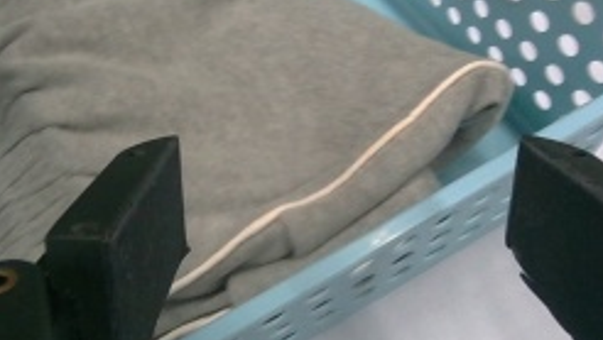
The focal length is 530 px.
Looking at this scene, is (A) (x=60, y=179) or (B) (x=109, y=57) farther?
(B) (x=109, y=57)

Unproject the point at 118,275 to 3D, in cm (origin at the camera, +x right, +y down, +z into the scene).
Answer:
(-2.4, 1.4, 7.0)

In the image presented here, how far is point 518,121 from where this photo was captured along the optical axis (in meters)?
0.233

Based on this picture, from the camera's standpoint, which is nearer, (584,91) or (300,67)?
(584,91)

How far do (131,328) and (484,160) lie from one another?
18.3 centimetres

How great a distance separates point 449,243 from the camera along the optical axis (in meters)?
0.194

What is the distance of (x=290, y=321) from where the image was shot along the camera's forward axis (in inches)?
6.60

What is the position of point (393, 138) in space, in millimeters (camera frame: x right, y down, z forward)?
(29, -10, 171)

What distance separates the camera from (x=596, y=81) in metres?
0.185

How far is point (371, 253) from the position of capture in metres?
0.132

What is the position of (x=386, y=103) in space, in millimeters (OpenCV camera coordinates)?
(30, -24, 190)

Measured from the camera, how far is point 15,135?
20.8 centimetres

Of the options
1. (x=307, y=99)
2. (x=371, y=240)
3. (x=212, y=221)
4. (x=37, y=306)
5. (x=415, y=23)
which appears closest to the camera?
(x=37, y=306)

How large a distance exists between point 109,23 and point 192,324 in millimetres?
135

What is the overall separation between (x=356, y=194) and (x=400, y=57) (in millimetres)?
67

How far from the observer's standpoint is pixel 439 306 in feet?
0.667

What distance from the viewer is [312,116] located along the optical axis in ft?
0.702

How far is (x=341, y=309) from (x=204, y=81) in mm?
107

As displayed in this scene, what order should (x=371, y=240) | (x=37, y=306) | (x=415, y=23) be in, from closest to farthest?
(x=37, y=306), (x=371, y=240), (x=415, y=23)

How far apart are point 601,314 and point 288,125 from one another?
15.1cm

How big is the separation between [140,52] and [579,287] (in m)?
0.197

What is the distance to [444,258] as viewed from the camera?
207mm

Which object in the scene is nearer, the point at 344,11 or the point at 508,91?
the point at 508,91
